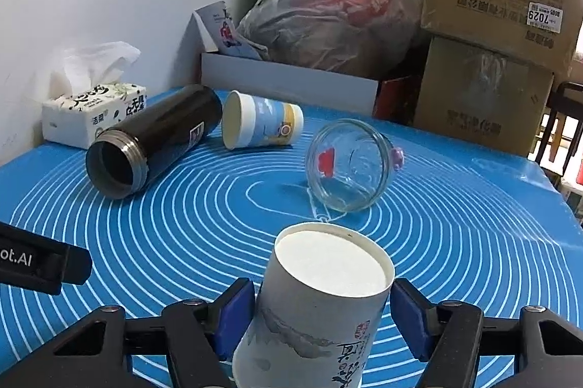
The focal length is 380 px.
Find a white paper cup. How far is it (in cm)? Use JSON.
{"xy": [328, 278], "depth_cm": 12.1}
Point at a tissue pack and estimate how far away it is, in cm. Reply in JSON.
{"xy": [73, 120], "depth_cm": 37.1}
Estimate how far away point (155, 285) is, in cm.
23.1
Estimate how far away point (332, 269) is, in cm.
12.7
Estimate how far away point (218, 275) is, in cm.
25.2
